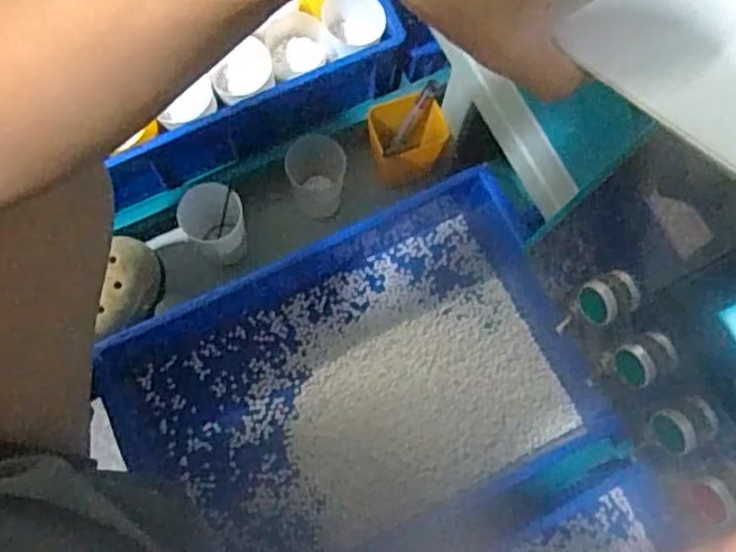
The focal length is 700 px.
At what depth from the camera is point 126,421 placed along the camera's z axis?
26.44 inches

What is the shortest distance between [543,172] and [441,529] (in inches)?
13.42

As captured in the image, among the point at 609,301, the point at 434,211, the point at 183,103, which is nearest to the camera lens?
the point at 609,301

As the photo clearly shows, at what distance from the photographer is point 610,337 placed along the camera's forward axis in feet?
1.546

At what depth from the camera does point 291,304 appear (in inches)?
28.22

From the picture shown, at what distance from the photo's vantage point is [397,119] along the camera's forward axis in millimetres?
761

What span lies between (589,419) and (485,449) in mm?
108

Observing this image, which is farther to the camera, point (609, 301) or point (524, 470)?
point (524, 470)

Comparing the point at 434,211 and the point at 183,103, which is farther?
the point at 434,211

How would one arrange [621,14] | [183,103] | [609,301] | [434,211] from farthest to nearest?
[434,211]
[183,103]
[609,301]
[621,14]

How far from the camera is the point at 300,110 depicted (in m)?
0.700

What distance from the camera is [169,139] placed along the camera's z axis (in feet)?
2.213

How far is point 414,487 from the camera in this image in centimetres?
66.3

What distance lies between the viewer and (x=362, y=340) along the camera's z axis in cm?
71.1

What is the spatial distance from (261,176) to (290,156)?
0.129 feet

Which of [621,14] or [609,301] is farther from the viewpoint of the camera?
[609,301]

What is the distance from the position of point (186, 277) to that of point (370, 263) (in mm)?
216

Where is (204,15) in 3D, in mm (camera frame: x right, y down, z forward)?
(-55, -87, 237)

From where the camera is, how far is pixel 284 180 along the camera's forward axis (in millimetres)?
759

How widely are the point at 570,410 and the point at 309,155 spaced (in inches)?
14.70

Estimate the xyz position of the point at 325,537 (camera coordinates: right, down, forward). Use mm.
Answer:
(-40, 247, 659)

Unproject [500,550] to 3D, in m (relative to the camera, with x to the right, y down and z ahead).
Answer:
(0.124, 0.256, 0.652)

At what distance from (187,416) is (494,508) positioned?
1.008 ft
